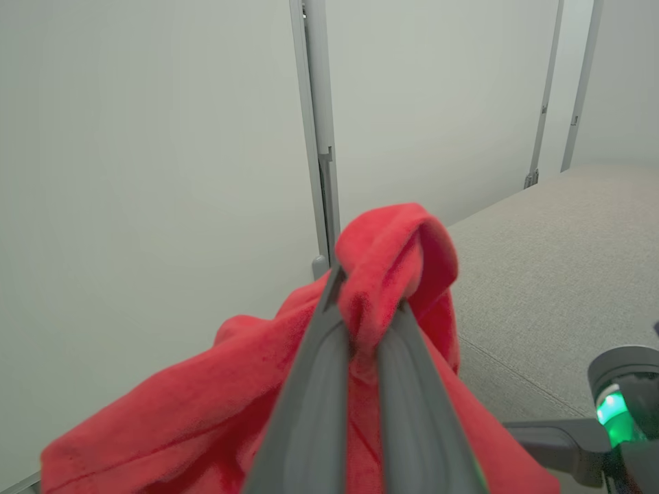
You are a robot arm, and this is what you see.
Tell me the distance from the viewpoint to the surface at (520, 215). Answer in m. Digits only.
0.654

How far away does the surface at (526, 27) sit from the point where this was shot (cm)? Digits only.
96.9

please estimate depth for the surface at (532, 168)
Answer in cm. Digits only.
134.6

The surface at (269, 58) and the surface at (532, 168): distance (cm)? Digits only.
122.9

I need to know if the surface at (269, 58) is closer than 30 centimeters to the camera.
no

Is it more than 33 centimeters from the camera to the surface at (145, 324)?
yes

